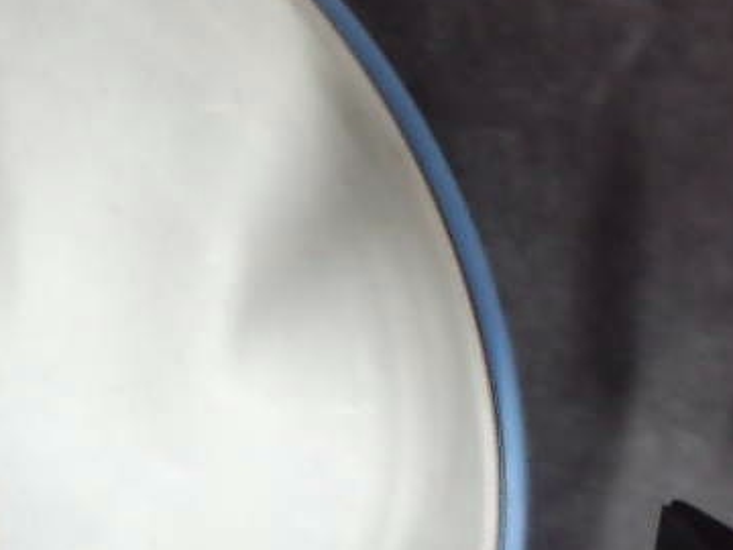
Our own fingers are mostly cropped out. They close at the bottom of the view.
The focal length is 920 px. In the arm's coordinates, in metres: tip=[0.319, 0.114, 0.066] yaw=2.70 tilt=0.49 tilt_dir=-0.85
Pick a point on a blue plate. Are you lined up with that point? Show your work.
Blue plate: pixel (475, 318)
Spot straight below the gripper: (410, 460)
Error right in the picture: about 0.010 m
Error up in the picture: about 0.025 m
Picture right, in the arm's axes = (cos(yaw), sin(yaw)) = (cos(2.70), sin(2.70)) = (-0.904, 0.427)
Picture up, in the arm's axes = (-sin(yaw), cos(yaw)) = (-0.427, -0.904)
Move = error right * picture right + error up * picture up = 0.010 * (-0.904, 0.427) + 0.025 * (-0.427, -0.904) = (-0.020, -0.018) m
Target = tip + move = (0.319, 0.114) + (-0.020, -0.018) = (0.299, 0.096) m
Distance to move = sqrt((-0.020)^2 + (-0.018)^2) = 0.027 m
Lined up (within 0.02 m)? 0.027 >= 0.02, so no
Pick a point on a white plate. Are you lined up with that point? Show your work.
White plate: pixel (58, 233)
Spot straight below the gripper: (410, 460)
Error right in the picture: about -0.073 m
Error up in the picture: about 0.033 m
Picture right, in the arm's axes = (cos(yaw), sin(yaw)) = (cos(2.70), sin(2.70)) = (-0.904, 0.427)
Picture up, in the arm's axes = (-sin(yaw), cos(yaw)) = (-0.427, -0.904)
Move = error right * picture right + error up * picture up = -0.073 * (-0.904, 0.427) + 0.033 * (-0.427, -0.904) = (0.052, -0.061) m
Target = tip + move = (0.319, 0.114) + (0.052, -0.061) = (0.371, 0.053) m
Distance to move = sqrt(0.052^2 + (-0.061)^2) = 0.080 m
Lined up (within 0.02 m)? 0.080 >= 0.02, so no
